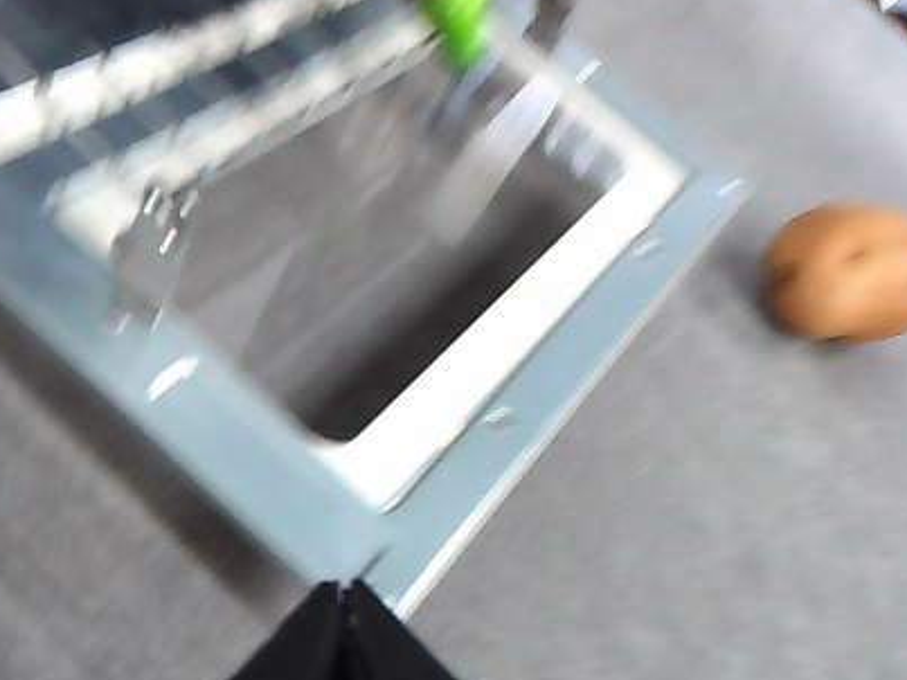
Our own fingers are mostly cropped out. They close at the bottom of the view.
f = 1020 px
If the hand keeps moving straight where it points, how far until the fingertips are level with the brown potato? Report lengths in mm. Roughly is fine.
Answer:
328 mm
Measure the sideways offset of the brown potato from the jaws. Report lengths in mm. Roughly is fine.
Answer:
217 mm right
